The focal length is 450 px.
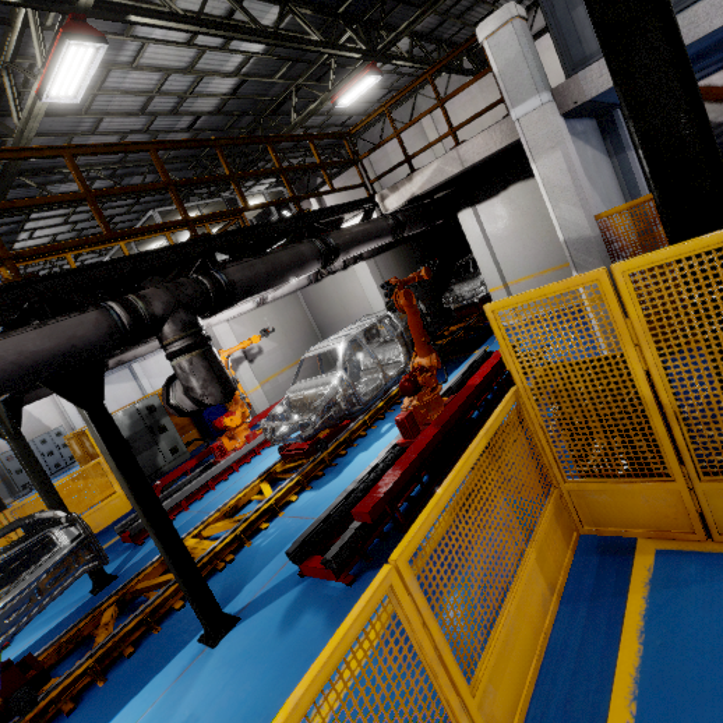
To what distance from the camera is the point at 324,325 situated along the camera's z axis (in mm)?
16353

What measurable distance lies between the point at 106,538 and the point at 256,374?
19.1 feet

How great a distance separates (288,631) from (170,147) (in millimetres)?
5896

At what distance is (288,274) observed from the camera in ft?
20.1

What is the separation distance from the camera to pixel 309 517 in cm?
682

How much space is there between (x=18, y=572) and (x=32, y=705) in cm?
186

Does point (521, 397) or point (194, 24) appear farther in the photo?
point (194, 24)

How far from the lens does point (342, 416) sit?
28.9 feet

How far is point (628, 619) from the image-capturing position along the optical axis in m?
3.12

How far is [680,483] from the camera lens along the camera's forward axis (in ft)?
10.7

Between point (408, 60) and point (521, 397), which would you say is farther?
point (408, 60)

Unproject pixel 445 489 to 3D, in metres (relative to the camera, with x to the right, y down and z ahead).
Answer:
(0.53, 0.77, 2.79)

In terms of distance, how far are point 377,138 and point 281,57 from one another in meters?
9.81

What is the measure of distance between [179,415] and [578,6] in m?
7.43

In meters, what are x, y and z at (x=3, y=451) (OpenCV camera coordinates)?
(-17.35, 4.25, 23.34)

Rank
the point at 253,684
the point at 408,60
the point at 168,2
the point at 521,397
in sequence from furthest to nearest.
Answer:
the point at 408,60
the point at 168,2
the point at 253,684
the point at 521,397

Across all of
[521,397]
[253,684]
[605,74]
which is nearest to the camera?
[521,397]

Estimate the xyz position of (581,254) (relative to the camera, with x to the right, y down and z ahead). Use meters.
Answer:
(3.38, -1.65, 6.53)

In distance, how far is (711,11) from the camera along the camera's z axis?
15.7 feet

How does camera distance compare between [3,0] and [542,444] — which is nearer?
[542,444]

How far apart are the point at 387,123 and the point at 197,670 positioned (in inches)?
832

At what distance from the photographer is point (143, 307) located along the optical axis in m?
4.68

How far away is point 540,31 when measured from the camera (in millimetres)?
15027
